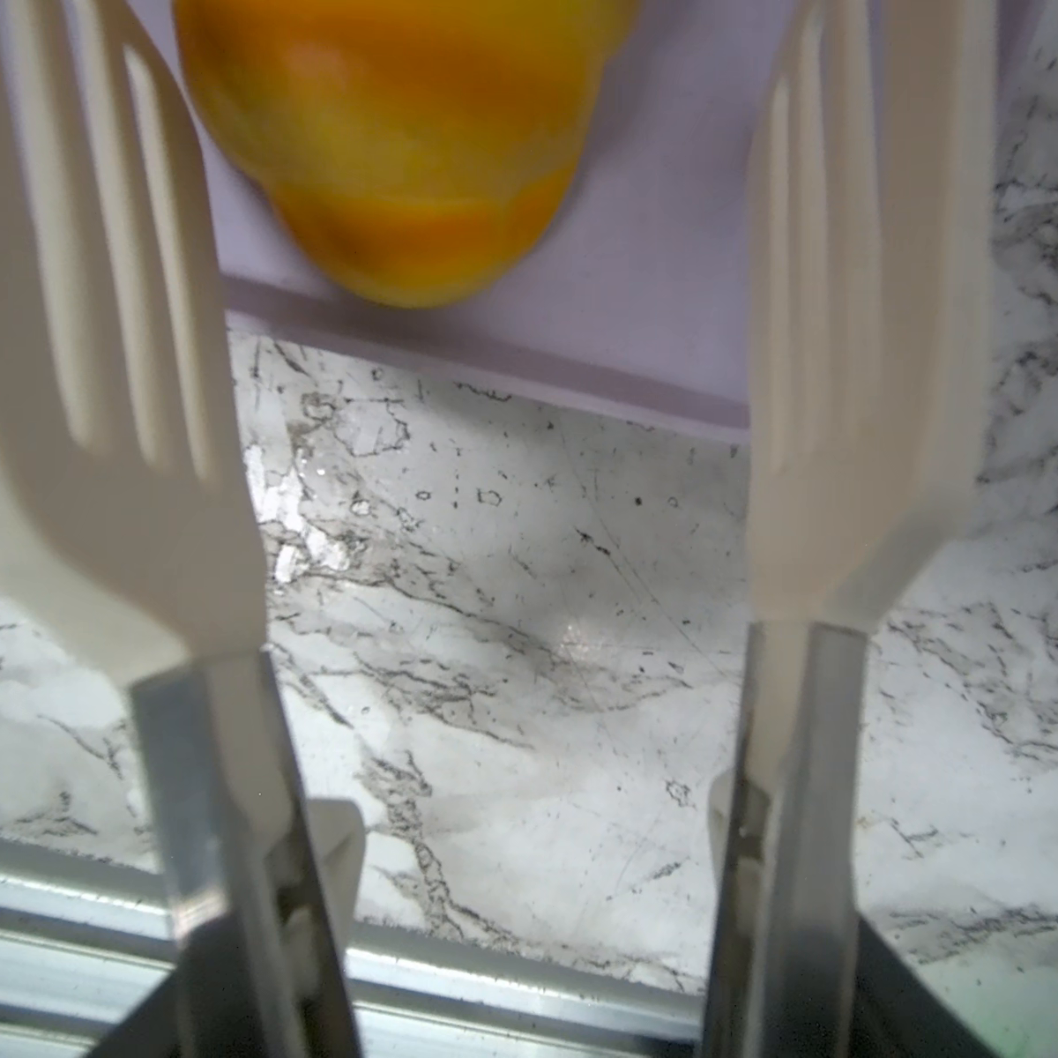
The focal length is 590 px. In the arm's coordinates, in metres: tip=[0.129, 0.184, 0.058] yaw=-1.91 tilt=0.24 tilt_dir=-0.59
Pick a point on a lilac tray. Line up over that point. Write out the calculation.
Lilac tray: pixel (610, 328)
Going straight down, the gripper lands at: (528, 686)
Error right in the picture: about 0.017 m
Error up in the picture: about 0.076 m
Picture right, in the arm's axes = (cos(yaw), sin(yaw)) = (cos(-1.91), sin(-1.91)) = (-0.333, -0.943)
Picture up, in the arm's axes = (-sin(yaw), cos(yaw)) = (0.943, -0.333)
Move = error right * picture right + error up * picture up = 0.017 * (-0.333, -0.943) + 0.076 * (0.943, -0.333) = (0.066, -0.041) m
New position = tip + move = (0.129, 0.184) + (0.066, -0.041) = (0.195, 0.143) m
Length of the move = sqrt(0.066^2 + (-0.041)^2) = 0.078 m
Lined up to begin with (within 0.02 m)? 0.078 >= 0.02, so no
